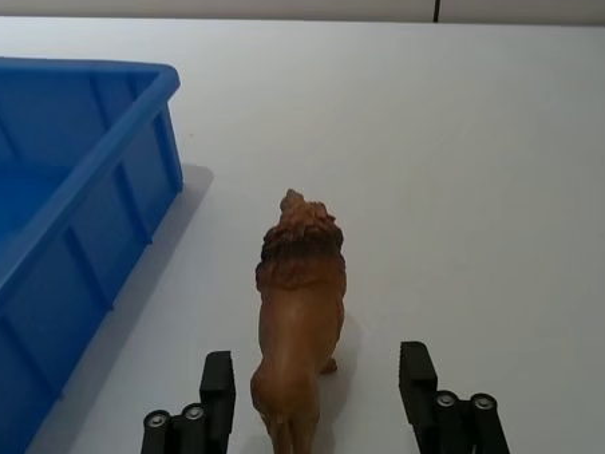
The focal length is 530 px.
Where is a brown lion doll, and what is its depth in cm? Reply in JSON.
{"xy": [297, 299], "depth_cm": 18.4}
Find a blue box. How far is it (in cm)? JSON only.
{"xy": [36, 77], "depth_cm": 30.1}
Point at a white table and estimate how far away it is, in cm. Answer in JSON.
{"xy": [572, 177], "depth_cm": 31.5}
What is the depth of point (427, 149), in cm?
34.5
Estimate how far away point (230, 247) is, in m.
0.285
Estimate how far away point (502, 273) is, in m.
0.261
